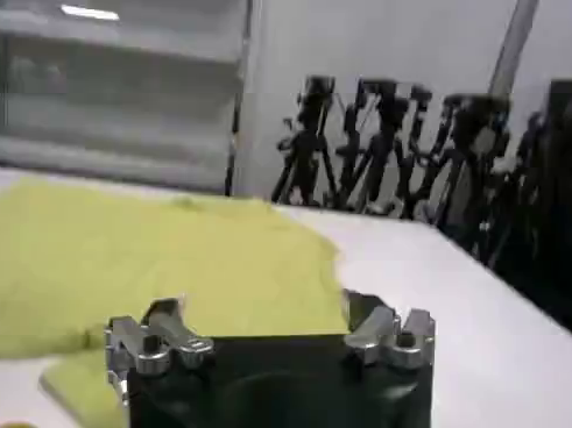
How far into the scene is the T-shirt at column 114, row 268, counting from the camera? A rough figure will do. -> about 0.4 m
Which one's further back, the spot at pixel column 515, row 261 or the spot at pixel column 193, row 258? -> the spot at pixel column 515, row 261
What depth does the camera see the spot at pixel column 185, row 293 at? A rough figure will do. -> about 0.4 m
